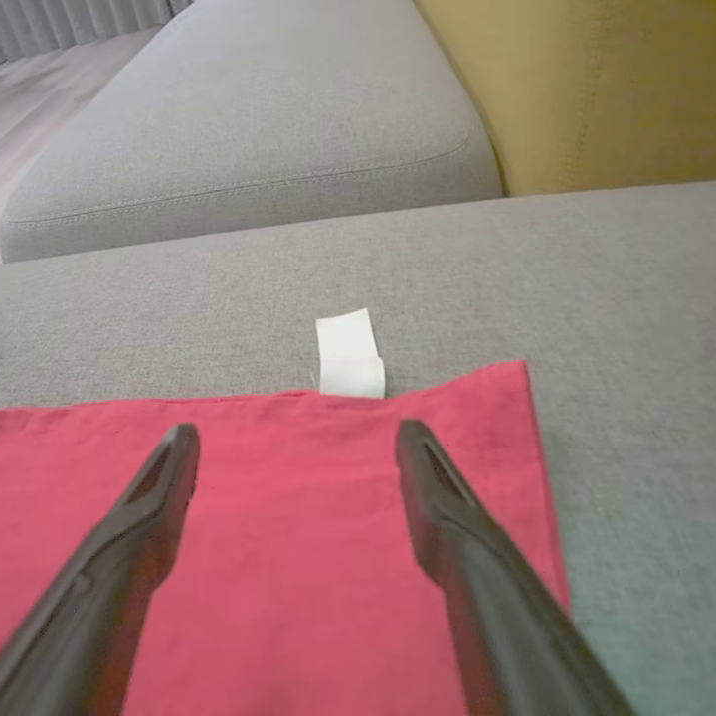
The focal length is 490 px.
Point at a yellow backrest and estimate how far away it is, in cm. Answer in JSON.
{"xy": [634, 90], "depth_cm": 35.0}
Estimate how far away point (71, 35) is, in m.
3.185
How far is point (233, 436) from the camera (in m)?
0.199
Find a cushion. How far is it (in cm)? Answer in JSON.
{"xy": [285, 112], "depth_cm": 52.3}
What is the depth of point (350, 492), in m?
0.174
